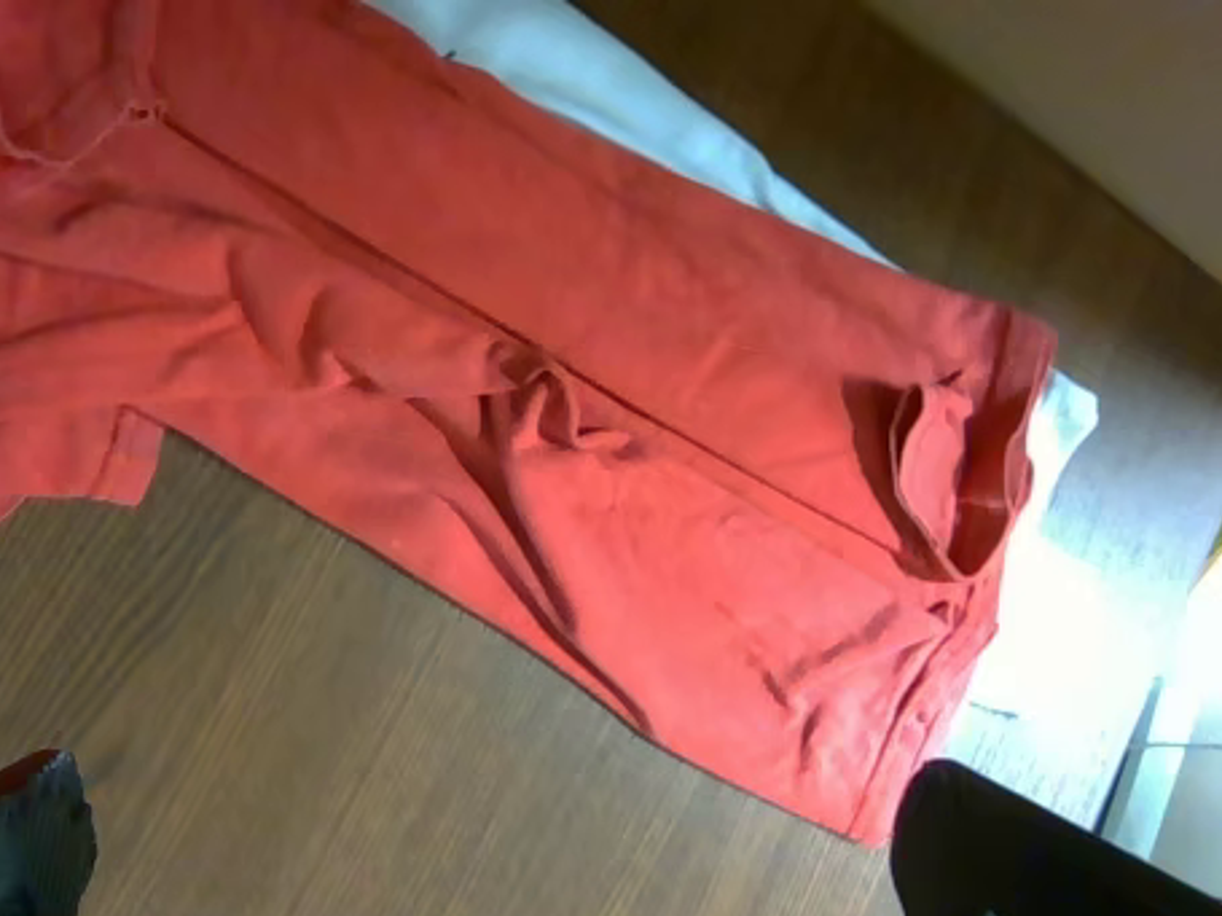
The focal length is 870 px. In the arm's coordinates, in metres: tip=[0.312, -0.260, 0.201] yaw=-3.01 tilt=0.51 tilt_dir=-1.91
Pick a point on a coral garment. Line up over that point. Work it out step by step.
Coral garment: pixel (84, 224)
Where the gripper would land: (343, 590)
Offset right in the picture ~ -0.083 m
Offset up in the picture ~ 0.118 m
Picture right, in the arm's axes = (cos(yaw), sin(yaw)) = (cos(-3.01), sin(-3.01)) = (-0.991, -0.131)
Picture up, in the arm's axes = (-sin(yaw), cos(yaw)) = (0.131, -0.991)
Move = offset right * picture right + offset up * picture up = -0.083 * (-0.991, -0.131) + 0.118 * (0.131, -0.991) = (0.098, -0.106) m
Target = tip + move = (0.312, -0.260) + (0.098, -0.106) = (0.410, -0.366) m
Length of the move = sqrt(0.098**2 + (-0.106)**2) = 0.144 m
Lined up before moving (within 0.02 m)? 0.144 >= 0.02, so no
